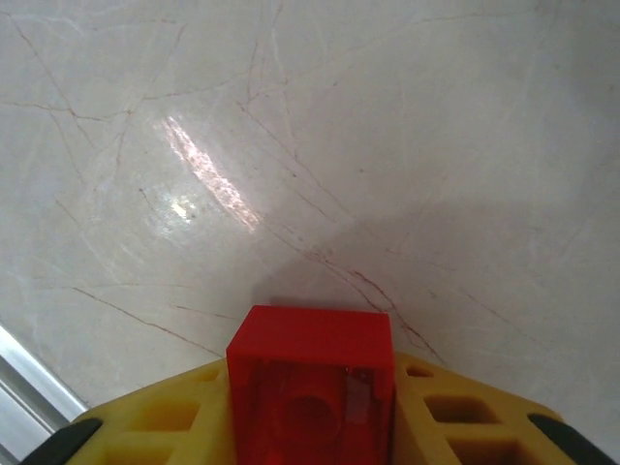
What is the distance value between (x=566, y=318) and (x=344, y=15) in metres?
0.081

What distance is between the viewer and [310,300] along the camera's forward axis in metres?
0.093

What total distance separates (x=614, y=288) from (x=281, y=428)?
7.6 cm

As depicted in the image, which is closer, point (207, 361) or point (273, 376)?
point (273, 376)

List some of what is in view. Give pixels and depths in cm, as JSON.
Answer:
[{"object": "brick", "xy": [313, 387], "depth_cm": 7.2}]

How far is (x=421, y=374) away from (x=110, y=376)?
0.288 ft

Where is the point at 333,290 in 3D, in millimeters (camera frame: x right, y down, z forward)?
(7, 13, 91)

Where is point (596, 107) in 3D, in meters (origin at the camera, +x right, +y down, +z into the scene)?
(0.056, -0.024, 0.072)

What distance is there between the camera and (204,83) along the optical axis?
0.083 m

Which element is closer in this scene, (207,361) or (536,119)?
(536,119)

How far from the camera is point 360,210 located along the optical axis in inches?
3.35

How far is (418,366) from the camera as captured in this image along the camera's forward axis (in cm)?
8.2

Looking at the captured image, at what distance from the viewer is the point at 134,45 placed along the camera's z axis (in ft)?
0.271

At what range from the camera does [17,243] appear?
10.2 cm

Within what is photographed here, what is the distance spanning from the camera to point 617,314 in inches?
3.24

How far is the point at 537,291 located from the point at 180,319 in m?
0.087

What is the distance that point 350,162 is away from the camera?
0.270 ft
